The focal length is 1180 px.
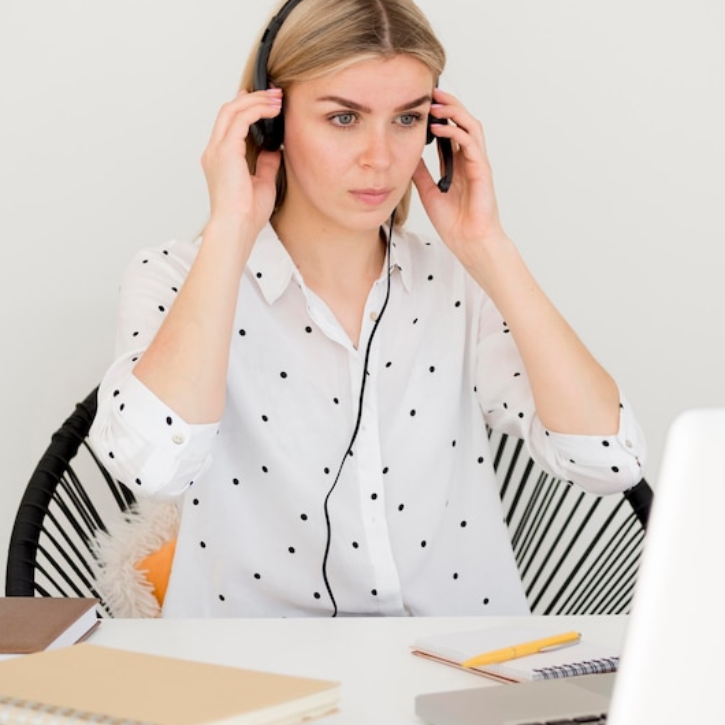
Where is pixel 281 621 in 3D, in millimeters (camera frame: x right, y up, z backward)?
(-87, -279, -1276)

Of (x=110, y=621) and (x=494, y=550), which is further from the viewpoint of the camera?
(x=494, y=550)

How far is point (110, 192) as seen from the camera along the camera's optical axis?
2.15 meters

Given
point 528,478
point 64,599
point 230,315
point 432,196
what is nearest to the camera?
point 64,599

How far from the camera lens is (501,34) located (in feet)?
7.26

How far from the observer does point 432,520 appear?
1.71 m

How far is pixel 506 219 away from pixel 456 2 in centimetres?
41

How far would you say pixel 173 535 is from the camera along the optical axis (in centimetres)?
180

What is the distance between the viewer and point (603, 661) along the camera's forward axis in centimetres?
108

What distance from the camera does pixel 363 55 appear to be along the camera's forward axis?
5.17 ft

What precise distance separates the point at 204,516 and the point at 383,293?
1.38ft

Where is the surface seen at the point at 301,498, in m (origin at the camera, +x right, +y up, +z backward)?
(-0.08, -0.19, -1.65)

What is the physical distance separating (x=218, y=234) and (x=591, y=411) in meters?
0.54

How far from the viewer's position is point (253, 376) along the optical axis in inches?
66.1

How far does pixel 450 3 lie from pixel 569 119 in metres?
0.31

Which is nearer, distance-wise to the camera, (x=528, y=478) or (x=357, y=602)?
(x=357, y=602)

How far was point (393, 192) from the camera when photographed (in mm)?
1625

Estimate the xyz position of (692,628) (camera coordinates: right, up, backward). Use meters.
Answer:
(0.16, -0.13, -0.58)

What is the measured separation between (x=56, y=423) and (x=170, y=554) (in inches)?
19.9

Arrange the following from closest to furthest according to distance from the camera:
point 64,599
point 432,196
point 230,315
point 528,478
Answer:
point 64,599 → point 230,315 → point 432,196 → point 528,478

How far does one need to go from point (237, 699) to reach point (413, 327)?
1.01m

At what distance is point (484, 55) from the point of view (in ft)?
7.25

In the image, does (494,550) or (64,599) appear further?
(494,550)
